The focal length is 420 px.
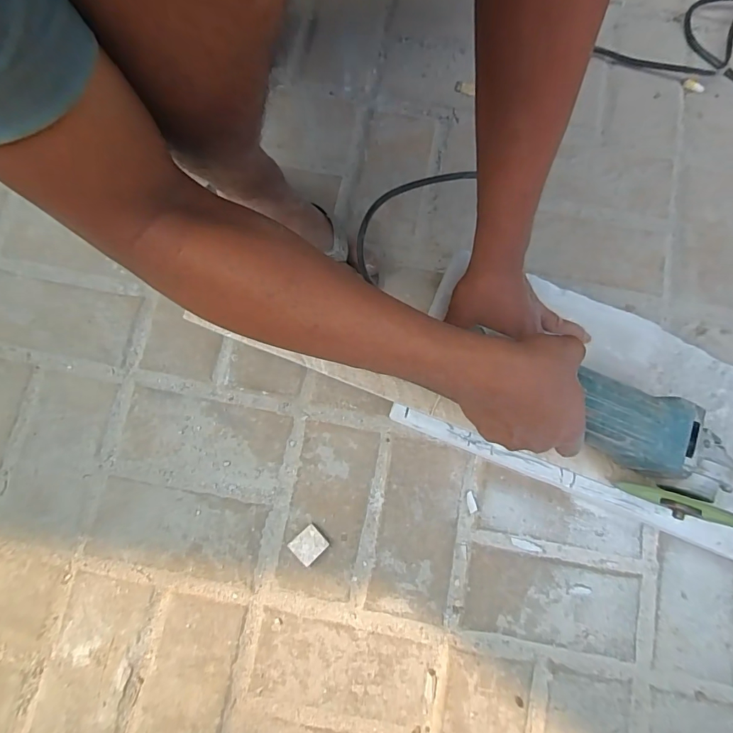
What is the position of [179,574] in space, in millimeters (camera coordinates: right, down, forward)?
(-210, 234, 468)

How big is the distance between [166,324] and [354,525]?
1.088 feet

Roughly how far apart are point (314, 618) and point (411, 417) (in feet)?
0.83

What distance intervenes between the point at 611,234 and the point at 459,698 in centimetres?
57.4

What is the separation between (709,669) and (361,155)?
0.73 metres

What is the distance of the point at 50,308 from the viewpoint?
51.1 centimetres

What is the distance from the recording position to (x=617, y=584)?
1.552 feet

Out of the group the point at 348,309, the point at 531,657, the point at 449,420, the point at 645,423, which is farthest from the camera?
the point at 531,657

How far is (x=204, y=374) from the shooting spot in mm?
507

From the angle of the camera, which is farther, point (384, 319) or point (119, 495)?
point (119, 495)

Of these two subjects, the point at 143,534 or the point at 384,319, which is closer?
the point at 384,319

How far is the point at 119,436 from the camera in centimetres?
49.4

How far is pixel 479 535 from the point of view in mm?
480

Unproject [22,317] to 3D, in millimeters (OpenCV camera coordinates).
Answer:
(-424, -60, 514)

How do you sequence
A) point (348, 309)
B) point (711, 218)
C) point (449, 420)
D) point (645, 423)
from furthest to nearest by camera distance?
1. point (711, 218)
2. point (449, 420)
3. point (645, 423)
4. point (348, 309)

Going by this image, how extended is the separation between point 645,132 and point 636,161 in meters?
0.05

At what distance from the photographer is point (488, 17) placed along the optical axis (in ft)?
0.87

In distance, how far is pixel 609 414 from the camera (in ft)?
1.09

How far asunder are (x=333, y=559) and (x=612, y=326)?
0.40 meters

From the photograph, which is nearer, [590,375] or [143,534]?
[590,375]

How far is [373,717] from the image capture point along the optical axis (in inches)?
17.76

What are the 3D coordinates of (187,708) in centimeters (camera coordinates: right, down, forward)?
(-19.1, 36.6, 44.6)

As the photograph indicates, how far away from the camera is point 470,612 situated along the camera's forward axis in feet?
1.52
